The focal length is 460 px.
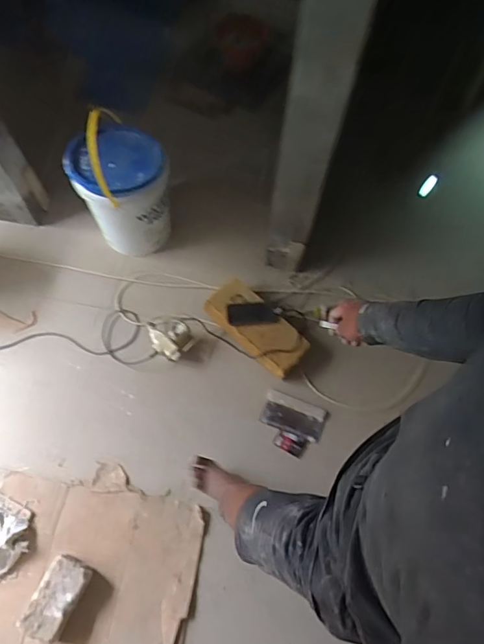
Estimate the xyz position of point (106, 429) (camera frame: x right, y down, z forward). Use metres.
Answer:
(-0.443, 0.354, 1.518)

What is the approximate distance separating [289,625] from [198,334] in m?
0.898

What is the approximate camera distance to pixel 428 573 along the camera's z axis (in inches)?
10.72

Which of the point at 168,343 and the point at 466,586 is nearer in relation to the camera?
the point at 466,586

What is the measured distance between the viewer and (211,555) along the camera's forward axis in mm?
1347

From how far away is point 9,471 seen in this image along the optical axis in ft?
4.707

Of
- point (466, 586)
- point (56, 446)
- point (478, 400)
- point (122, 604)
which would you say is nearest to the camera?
point (466, 586)

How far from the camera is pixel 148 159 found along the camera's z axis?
1.525 meters

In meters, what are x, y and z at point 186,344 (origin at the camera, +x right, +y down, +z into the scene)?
(-0.190, 0.077, 1.587)

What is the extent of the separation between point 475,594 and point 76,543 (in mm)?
1376

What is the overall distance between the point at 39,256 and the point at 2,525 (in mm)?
955

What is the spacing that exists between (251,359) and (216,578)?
0.681 m

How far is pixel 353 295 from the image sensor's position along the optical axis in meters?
1.703

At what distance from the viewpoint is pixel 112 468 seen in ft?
4.826

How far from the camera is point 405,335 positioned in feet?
2.185

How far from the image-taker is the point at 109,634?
126.3 centimetres

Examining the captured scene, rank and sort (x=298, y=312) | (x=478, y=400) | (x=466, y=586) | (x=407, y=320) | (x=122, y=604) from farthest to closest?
1. (x=298, y=312)
2. (x=122, y=604)
3. (x=407, y=320)
4. (x=478, y=400)
5. (x=466, y=586)

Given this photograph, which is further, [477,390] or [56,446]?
[56,446]

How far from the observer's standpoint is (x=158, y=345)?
154.0cm

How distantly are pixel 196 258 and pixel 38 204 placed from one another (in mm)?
614

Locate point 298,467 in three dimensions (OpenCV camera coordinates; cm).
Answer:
(17.9, 46.6, 148.3)

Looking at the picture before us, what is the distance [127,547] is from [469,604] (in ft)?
4.323

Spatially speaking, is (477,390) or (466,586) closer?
(466,586)
